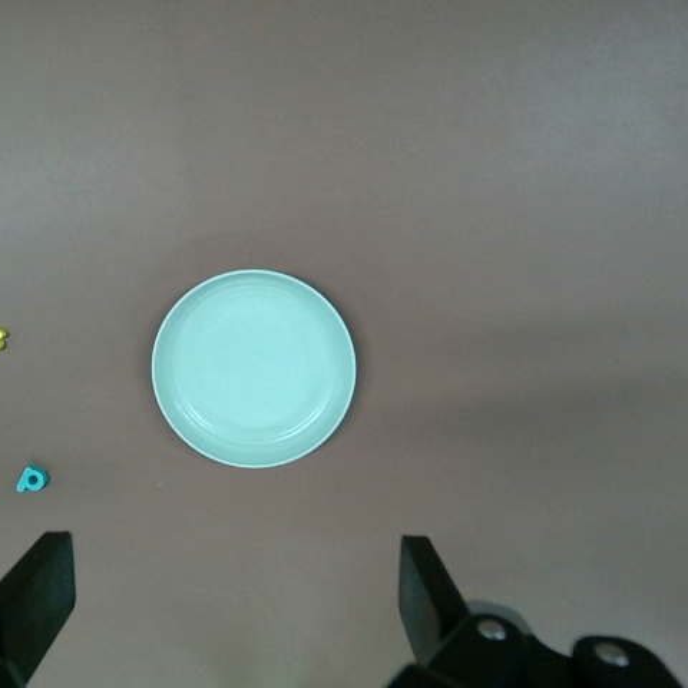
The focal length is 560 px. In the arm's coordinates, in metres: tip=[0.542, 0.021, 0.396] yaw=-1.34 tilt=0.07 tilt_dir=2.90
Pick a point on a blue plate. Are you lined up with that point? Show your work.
Blue plate: at (254, 351)
Where the gripper would land: (276, 336)
Offset right in the picture ≈ -0.022 m
Offset up in the picture ≈ -0.016 m
Picture right, in the arm's axes = (cos(yaw), sin(yaw)) = (cos(-1.34), sin(-1.34)) = (0.229, -0.973)
Picture up, in the arm's axes = (-sin(yaw), cos(yaw)) = (0.973, 0.229)
Move = offset right * picture right + offset up * picture up = -0.022 * (0.229, -0.973) + (-0.016) * (0.973, 0.229) = (-0.021, 0.018) m
New position = tip + move = (0.542, 0.021) + (-0.021, 0.018) = (0.521, 0.039) m
Distance to move = sqrt((-0.021)^2 + 0.018^2) = 0.028 m
Lined up (within 0.02 m)? 0.028 >= 0.02, so no
